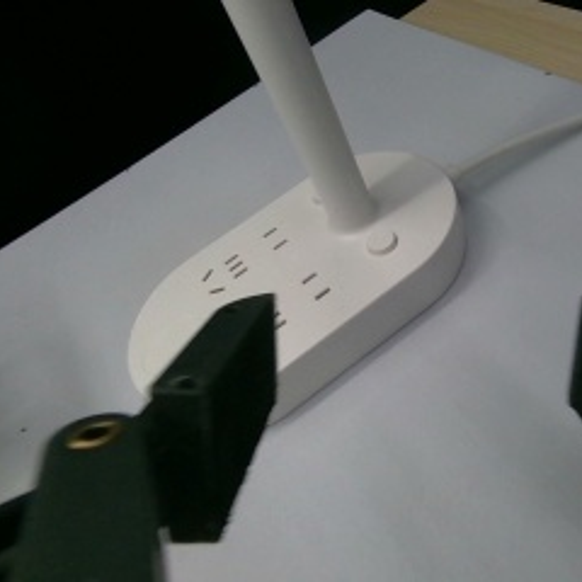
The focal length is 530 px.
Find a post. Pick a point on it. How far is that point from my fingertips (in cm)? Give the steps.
Where the fingertips would meet: at (414, 321), depth ≈ 11.2 cm
Post: at (314, 120), depth ≈ 20.9 cm
Forward = object depth − fingertip depth = 20.9 − 11.2 = 9.7 cm
Right of the fingertips ≈ -3.2 cm
Down from the fingertips ≈ -7.4 cm
Total distance = √(forward² + right² + down²) = √(9.7² + (-3.2)² + (-7.4)²) = 12.6 cm
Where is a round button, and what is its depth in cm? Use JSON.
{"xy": [381, 243], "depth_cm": 24.3}
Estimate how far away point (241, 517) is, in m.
0.218
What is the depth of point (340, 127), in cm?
22.1
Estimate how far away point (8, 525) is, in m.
0.063
